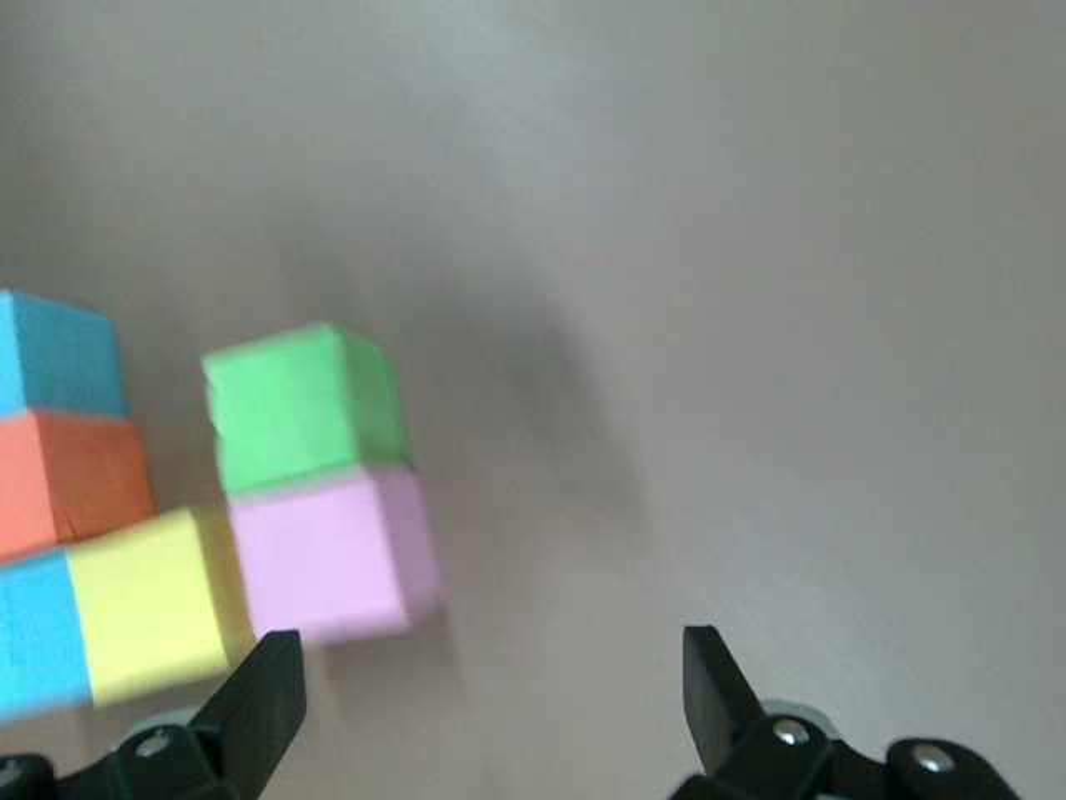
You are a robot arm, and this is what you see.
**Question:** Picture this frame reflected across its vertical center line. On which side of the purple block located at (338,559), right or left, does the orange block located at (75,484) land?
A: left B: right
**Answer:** B

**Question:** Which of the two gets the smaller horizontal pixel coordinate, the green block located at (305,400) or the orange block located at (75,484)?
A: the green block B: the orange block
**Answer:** B

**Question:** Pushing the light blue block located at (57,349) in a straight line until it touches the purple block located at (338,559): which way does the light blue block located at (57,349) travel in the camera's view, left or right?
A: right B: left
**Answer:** A

